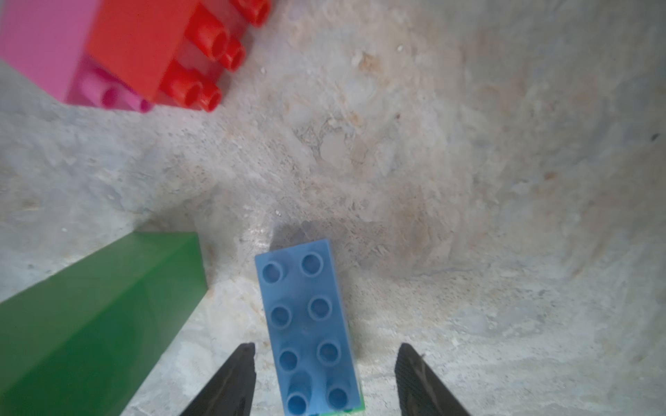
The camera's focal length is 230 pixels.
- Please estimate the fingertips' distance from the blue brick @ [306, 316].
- 16 mm
